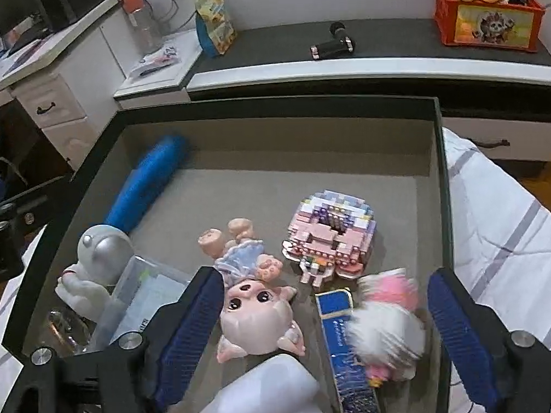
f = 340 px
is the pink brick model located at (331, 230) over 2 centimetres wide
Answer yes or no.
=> Yes.
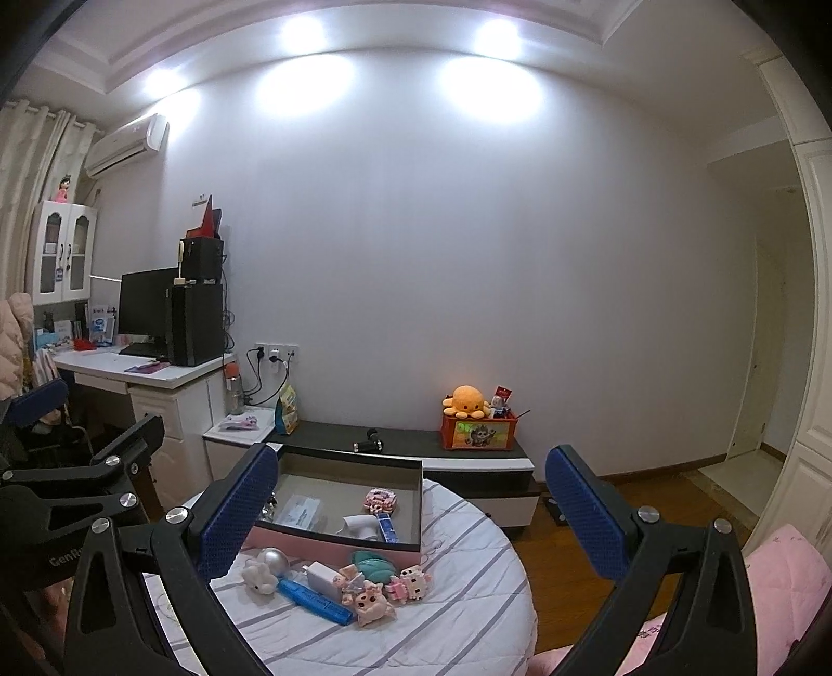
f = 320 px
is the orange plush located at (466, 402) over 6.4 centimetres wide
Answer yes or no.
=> Yes.
